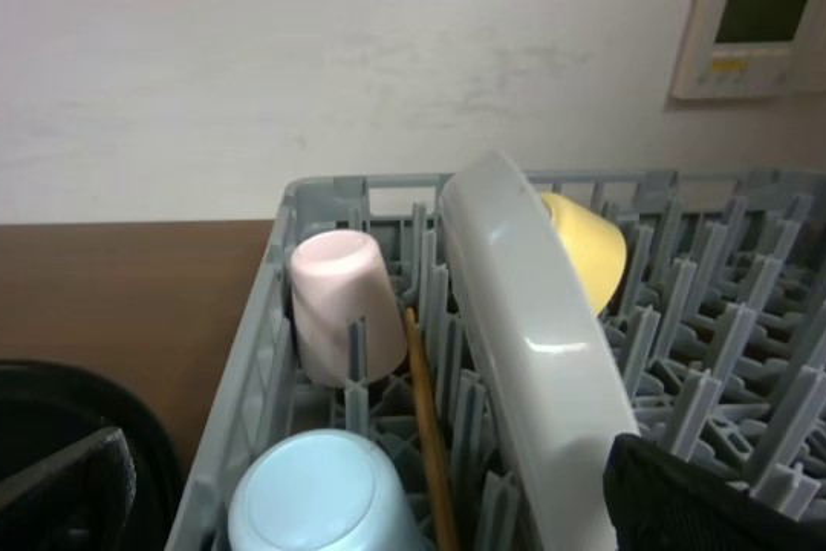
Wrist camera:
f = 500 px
Operator: tool tip to the small pink cup at pixel <341, 283>, distance please
Use inches. Round it. Just the number.
Robot: 8
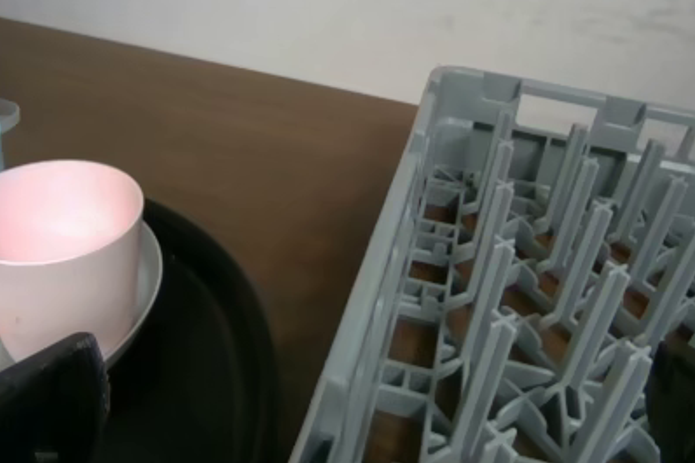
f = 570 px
Operator: tool tip to the small pink cup at pixel <42, 222>, distance please
Use inches. Round it. Just the number.
Robot: 10
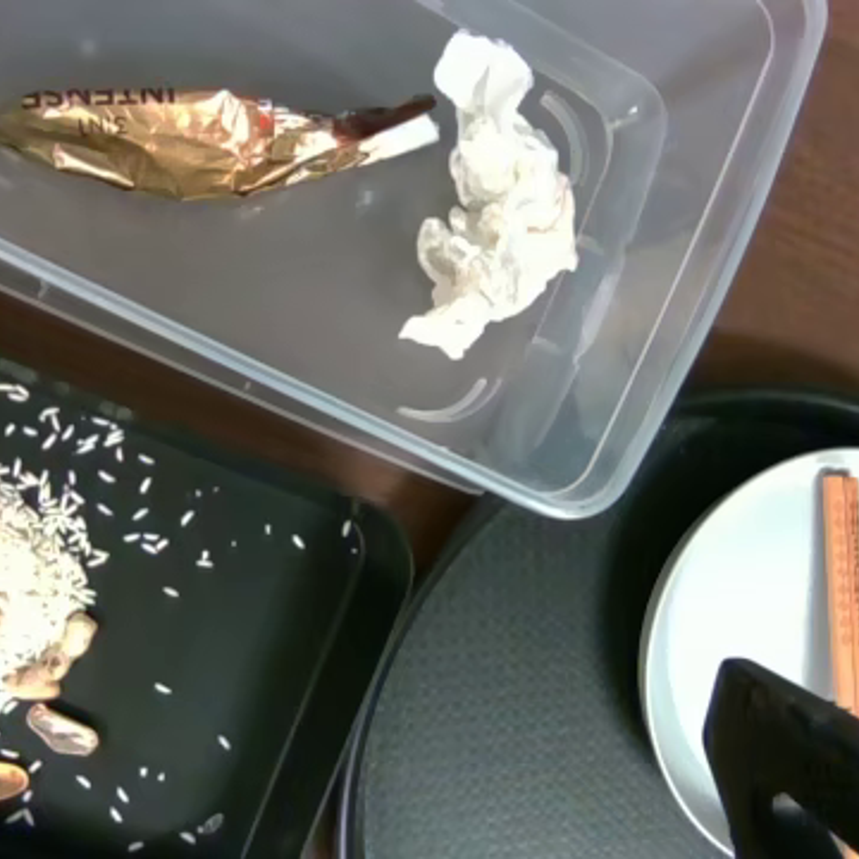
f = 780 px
Operator: tool tip to the small black tray at pixel <258, 645>, distance please
Use inches. Round it. Just the number.
Robot: 9
